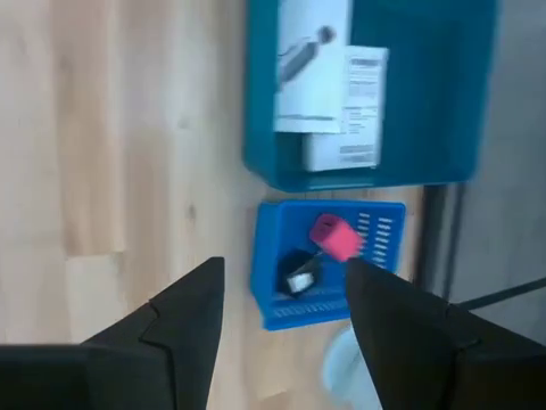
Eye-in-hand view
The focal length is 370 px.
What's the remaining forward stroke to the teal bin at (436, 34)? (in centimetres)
35.7 centimetres
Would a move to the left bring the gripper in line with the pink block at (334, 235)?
no
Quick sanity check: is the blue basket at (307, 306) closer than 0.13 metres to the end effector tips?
no
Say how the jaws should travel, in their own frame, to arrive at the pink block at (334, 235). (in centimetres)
right by 7.0 centimetres; down by 9.6 centimetres; forward by 23.3 centimetres
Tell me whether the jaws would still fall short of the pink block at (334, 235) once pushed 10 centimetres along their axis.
yes
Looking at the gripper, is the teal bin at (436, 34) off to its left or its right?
right
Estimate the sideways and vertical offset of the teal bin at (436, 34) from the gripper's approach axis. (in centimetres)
right by 19.5 centimetres; up by 9.3 centimetres
